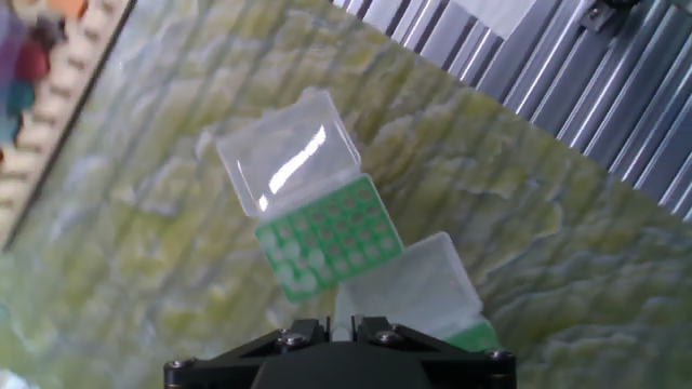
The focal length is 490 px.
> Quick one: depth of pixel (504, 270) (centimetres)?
61.6 cm
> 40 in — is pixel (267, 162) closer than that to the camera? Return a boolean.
true
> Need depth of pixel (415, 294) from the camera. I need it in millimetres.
613 mm
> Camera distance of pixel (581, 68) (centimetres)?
59.6 cm
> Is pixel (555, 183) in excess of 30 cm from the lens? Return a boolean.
true
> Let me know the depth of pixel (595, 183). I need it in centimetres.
60.7 cm
